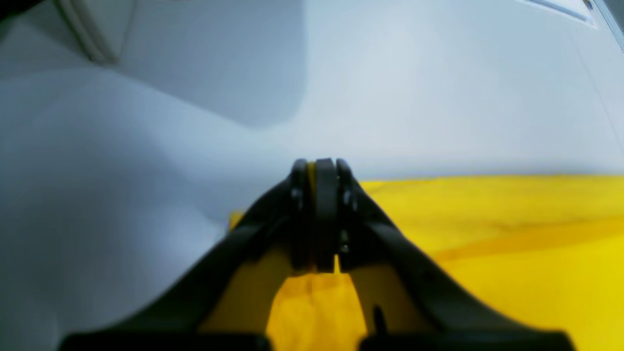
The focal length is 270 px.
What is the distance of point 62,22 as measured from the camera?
27.1 cm

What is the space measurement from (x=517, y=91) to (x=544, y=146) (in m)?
0.07

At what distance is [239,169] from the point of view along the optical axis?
0.24m

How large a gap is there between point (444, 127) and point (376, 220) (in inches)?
9.05

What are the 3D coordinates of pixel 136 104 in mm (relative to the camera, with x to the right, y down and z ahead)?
(-173, -71, 252)

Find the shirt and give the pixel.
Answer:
[487, 233]

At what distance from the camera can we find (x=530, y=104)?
29.7 cm

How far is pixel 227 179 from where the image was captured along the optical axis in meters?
0.23

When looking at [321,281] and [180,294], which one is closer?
[180,294]

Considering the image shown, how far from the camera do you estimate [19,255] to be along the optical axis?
0.670 feet

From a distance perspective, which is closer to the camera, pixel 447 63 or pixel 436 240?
pixel 436 240

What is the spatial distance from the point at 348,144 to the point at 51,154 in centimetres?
26.7

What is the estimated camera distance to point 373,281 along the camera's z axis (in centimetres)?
7.8

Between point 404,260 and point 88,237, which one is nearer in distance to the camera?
point 404,260

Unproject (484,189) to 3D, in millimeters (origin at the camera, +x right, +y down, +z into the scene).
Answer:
(156, 10, 246)

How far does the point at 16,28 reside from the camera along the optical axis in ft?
0.86

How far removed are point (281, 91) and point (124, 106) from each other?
14.9 centimetres

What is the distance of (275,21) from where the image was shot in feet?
0.98
